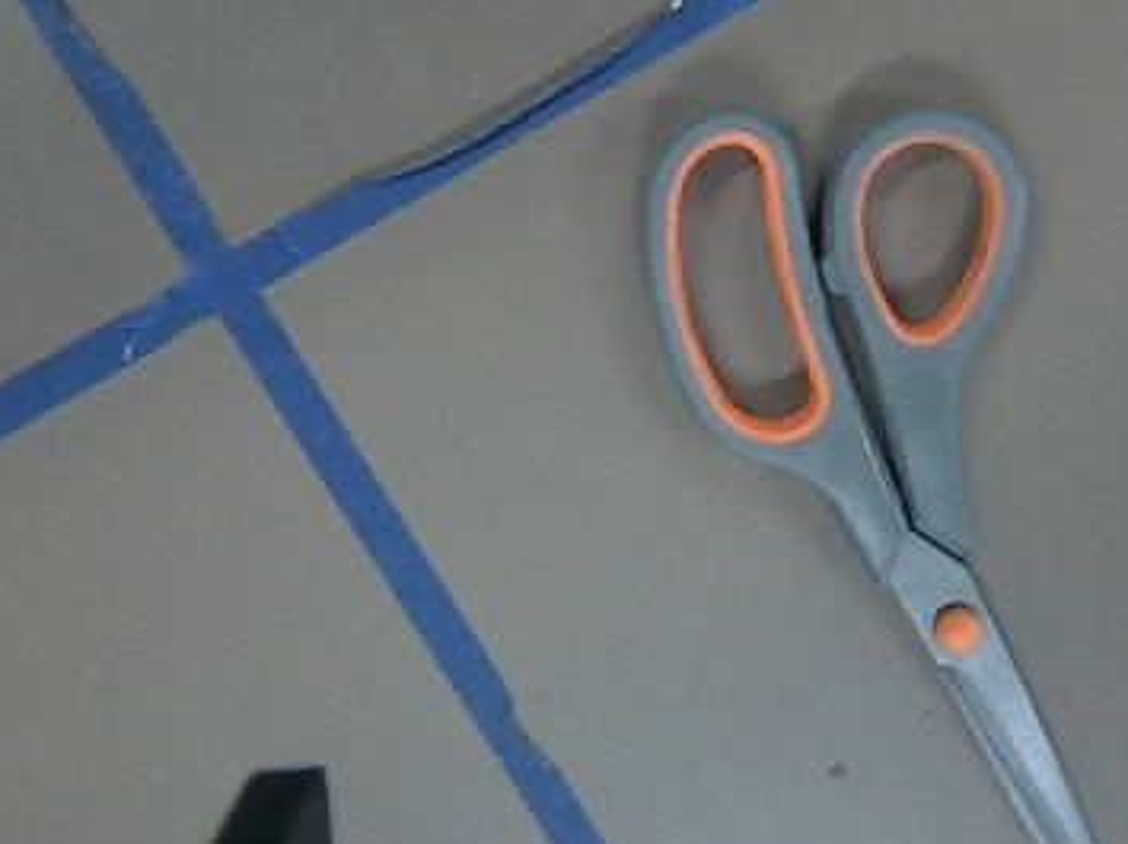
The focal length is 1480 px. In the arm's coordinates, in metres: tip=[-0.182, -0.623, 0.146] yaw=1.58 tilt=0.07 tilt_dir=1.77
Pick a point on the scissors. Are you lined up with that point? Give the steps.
Scissors: at (881, 444)
Going straight down, the gripper lands at: (675, 471)
Gap right in the image ~ 0.042 m
Gap up in the image ~ 0.005 m
Image right, in the arm's axes = (cos(yaw), sin(yaw)) = (cos(1.58), sin(1.58)) = (-0.009, 1.000)
Image up, in the arm's axes = (-sin(yaw), cos(yaw)) = (-1.000, -0.009)
Move = gap right * image right + gap up * image up = 0.042 * (-0.009, 1.000) + 0.005 * (-1.000, -0.009) = (-0.005, 0.042) m
New position = tip + move = (-0.182, -0.623) + (-0.005, 0.042) = (-0.187, -0.581) m
Length of the move = sqrt((-0.005)**2 + 0.042**2) = 0.042 m
Lined up (within 0.02 m)? 0.042 >= 0.02, so no
